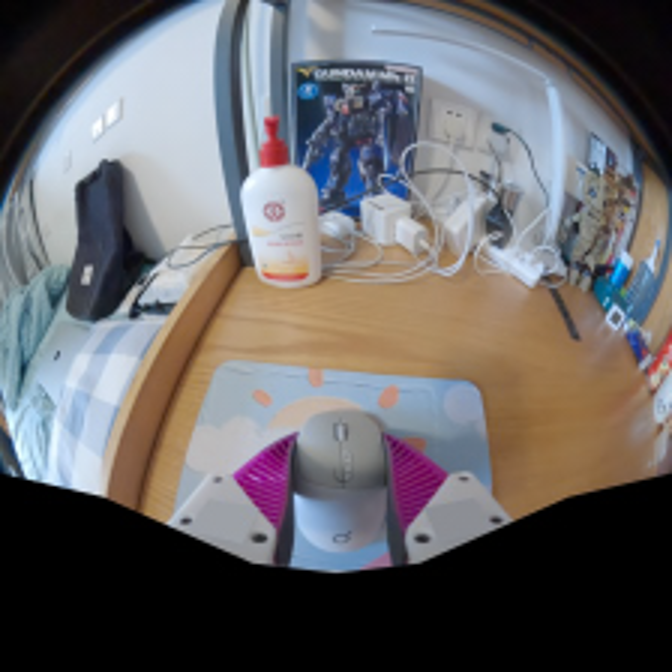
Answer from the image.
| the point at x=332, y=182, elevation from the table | 77 millimeters. |
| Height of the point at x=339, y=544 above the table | 20 millimeters. |
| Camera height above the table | 208 millimeters. |
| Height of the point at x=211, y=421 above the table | 0 millimeters. |
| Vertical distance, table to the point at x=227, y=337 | 0 millimeters. |
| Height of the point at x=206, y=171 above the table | 102 millimeters. |
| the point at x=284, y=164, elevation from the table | 153 millimeters. |
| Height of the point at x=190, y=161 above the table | 139 millimeters. |
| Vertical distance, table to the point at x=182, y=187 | 76 millimeters. |
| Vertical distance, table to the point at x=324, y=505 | 56 millimeters. |
